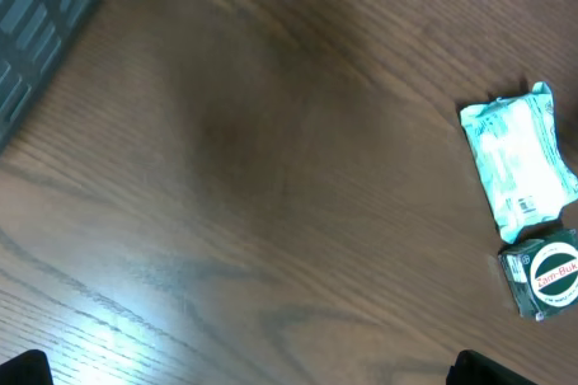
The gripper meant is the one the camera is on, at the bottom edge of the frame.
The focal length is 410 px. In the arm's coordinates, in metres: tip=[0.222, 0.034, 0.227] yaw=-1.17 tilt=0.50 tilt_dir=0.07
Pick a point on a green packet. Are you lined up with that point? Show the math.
Green packet: at (544, 264)
Spot straight below the gripper: (193, 274)
Offset right in the picture ≈ 0.297 m
Offset up in the picture ≈ 0.009 m
Picture right, in the arm's axes = (cos(yaw), sin(yaw)) = (cos(-1.17), sin(-1.17)) = (0.390, -0.921)
Picture up, in the arm's axes = (-sin(yaw), cos(yaw)) = (0.921, 0.390)
Move = offset right · picture right + offset up · picture up = 0.297 · (0.390, -0.921) + 0.009 · (0.921, 0.390) = (0.124, -0.270) m
New position = tip + move = (0.222, 0.034) + (0.124, -0.270) = (0.346, -0.236) m
Length of the move = √(0.124² + (-0.270)²) = 0.297 m
Lined up (within 0.02 m)? 0.297 ≥ 0.02, so no
